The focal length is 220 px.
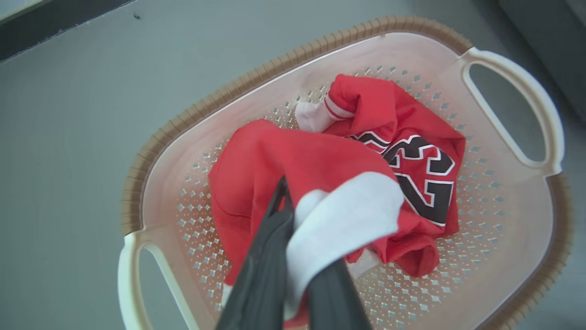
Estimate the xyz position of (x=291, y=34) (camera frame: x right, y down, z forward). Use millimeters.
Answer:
(-4, -207, 319)

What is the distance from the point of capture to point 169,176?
0.167 metres

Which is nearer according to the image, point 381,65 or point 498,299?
point 498,299

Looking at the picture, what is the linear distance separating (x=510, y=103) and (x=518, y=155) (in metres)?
0.233

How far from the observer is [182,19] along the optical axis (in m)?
0.315

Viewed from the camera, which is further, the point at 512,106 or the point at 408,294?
the point at 512,106

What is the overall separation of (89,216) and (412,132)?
15.98 inches

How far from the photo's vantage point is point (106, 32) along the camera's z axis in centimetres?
31.0

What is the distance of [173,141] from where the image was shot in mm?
154

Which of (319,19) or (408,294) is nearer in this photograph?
(408,294)

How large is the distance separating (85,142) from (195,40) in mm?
210

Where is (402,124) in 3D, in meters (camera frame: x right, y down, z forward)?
(0.105, -0.050, 0.213)

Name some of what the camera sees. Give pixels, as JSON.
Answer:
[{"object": "striped red garment", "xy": [297, 156]}]

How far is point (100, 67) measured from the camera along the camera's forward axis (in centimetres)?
30.4

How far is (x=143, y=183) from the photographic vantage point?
14.7cm

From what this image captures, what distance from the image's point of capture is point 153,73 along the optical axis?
30.6cm

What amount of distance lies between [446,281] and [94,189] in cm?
42.5

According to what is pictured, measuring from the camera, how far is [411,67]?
19.9cm
